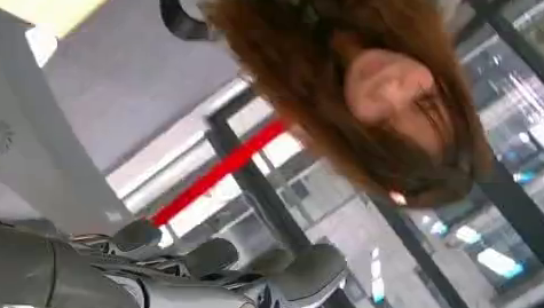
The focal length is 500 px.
- The spot at (x=47, y=168) is how far from the camera?
[A] 0.85 metres
[B] 1.22 metres
- B
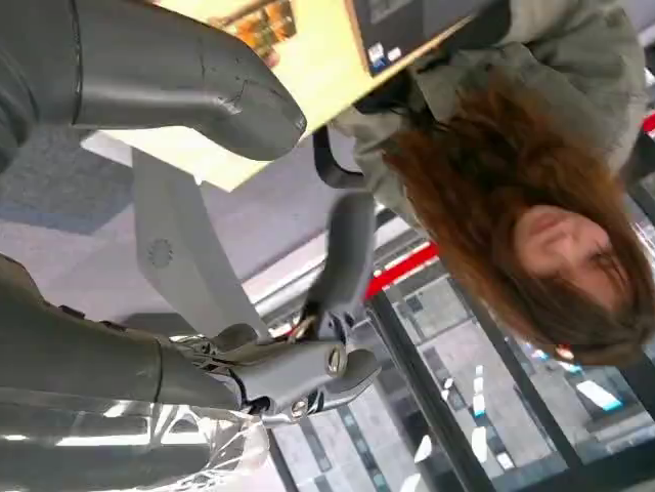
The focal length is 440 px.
- The spot at (x=284, y=470) is how far from the camera?
[A] 3.93 metres
[B] 2.07 metres
- A
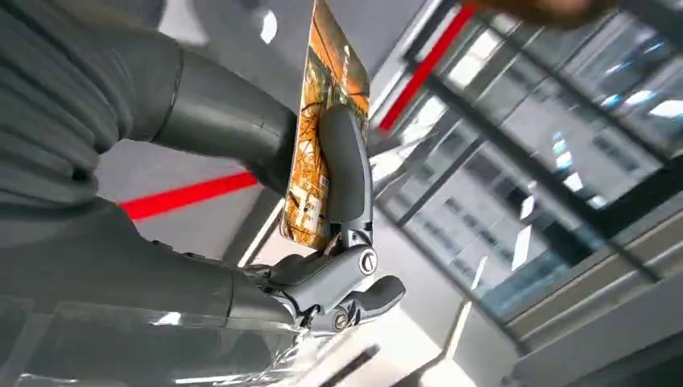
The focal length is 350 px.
- The spot at (x=593, y=202) is how far from the camera?
[A] 3.09 metres
[B] 6.38 metres
- A
